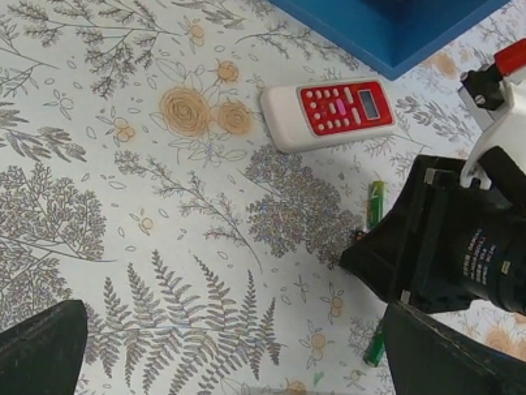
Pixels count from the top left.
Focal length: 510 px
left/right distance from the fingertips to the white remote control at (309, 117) 5.5 cm to the right
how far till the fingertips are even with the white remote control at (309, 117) 26.4 cm
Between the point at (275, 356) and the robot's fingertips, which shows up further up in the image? the robot's fingertips
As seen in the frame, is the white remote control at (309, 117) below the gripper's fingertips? no
